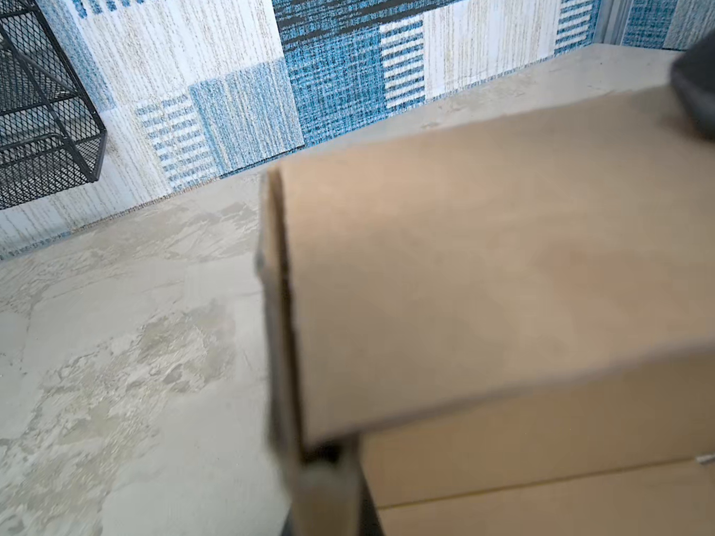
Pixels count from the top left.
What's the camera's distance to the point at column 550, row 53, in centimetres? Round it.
62 cm
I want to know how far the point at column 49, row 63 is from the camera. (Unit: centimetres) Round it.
33 cm
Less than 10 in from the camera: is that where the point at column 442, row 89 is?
no
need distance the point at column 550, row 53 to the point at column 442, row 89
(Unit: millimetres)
213 mm
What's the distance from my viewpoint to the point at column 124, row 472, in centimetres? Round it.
18 cm
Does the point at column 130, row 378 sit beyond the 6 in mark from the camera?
yes
